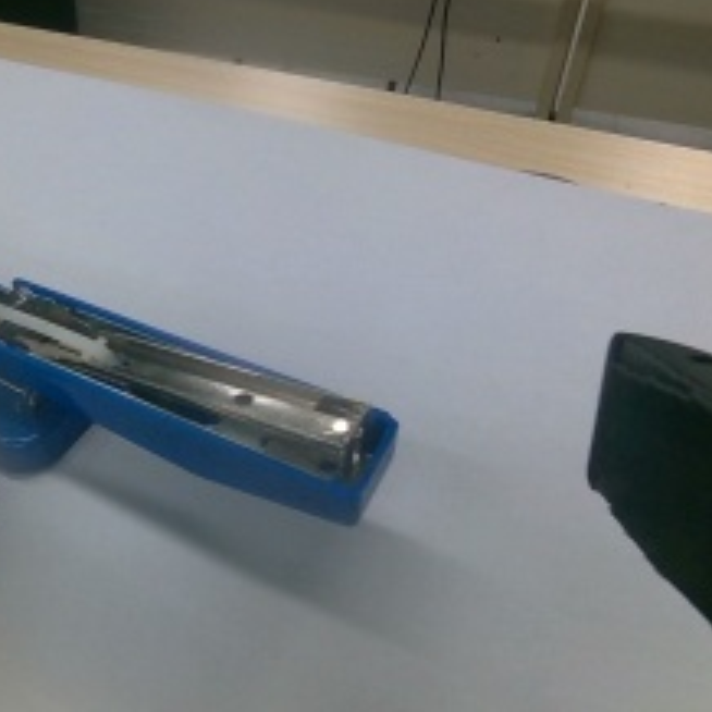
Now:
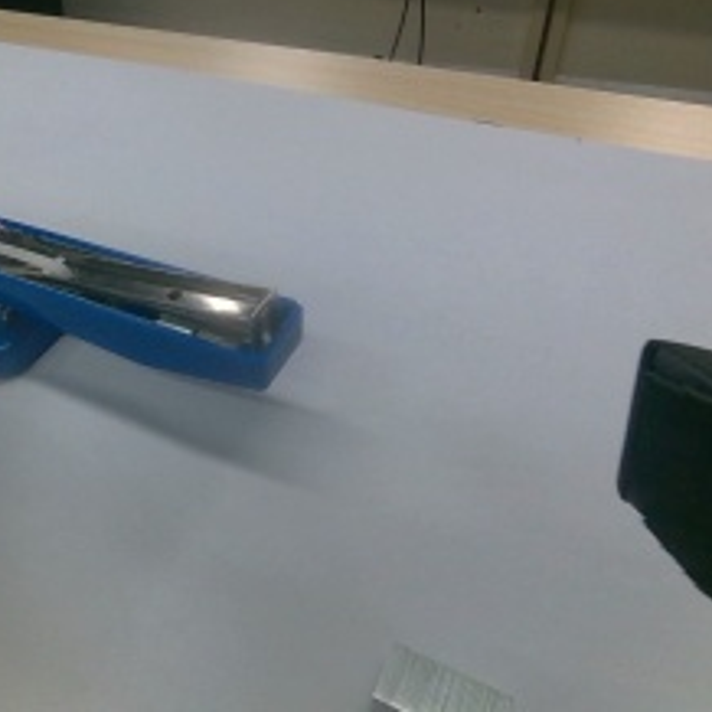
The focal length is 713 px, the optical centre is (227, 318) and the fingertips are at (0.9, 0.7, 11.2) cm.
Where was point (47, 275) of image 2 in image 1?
[86, 361]
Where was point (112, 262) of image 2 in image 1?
[162, 349]
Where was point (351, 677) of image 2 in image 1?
out of view
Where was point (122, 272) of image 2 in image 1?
[175, 363]
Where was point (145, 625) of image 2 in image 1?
out of view
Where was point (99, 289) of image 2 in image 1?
[150, 384]
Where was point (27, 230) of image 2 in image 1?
[61, 300]
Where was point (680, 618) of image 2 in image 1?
out of view
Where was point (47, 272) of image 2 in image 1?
[86, 357]
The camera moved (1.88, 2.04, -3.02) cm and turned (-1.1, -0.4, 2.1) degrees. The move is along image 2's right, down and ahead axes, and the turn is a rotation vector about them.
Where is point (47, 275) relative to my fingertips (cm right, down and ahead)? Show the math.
In image 1: (86, 361)
Lens distortion: small
With the camera's turn undone = (86, 361) rotated by (1.1, 0.4, -2.1) degrees = (93, 352)
Parallax in y = 352 - 275 = 77 px
Pixels from centre = 352 - 318 = 34 px
Depth = (focal length * move down - pixels from centre * move ahead) / parallax = (713 * 2.04 - 34 * (-3.02)) / 77 = (1454.52 - (-102.68)) / 77 = 1557.2 / 77 = 20.2 cm
Right of the camera = (x - centre x) * depth / focal length = (47 - 227) * 20.2 / 713 = -5.1 cm
Down from the camera = (y - centre y) * depth / focal length = (275 - 318) * 20.2 / 713 = -1.2 cm
Offset = (right, down, depth) - fingertips = (-5.1, -1.2, 20.2) - (0.9, 0.7, 11.2) = (-6.0, -1.9, 9.0) cm
Would the fingertips close on that exact spot? no
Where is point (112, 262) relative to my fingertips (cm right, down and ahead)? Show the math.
In image 1: (162, 349)
Lens distortion: small
With the camera's turn undone = (162, 349) rotated by (1.1, 0.4, -2.1) degrees = (168, 338)
Parallax in y = 338 - 262 = 76 px
Pixels from centre = 338 - 318 = 20 px
Depth = (focal length * move down - pixels from centre * move ahead) / parallax = (713 * 2.04 - 20 * (-3.02)) / 76 = (1454.52 - (-60.4)) / 76 = 1514.92 / 76 = 19.9 cm
Right of the camera = (x - centre x) * depth / focal length = (112 - 227) * 19.9 / 713 = -3.2 cm
Down from the camera = (y - centre y) * depth / focal length = (262 - 318) * 19.9 / 713 = -1.6 cm
Offset = (right, down, depth) - fingertips = (-3.2, -1.6, 19.9) - (0.9, 0.7, 11.2) = (-4.1, -2.3, 8.7) cm
Would the fingertips close on that exact spot? no
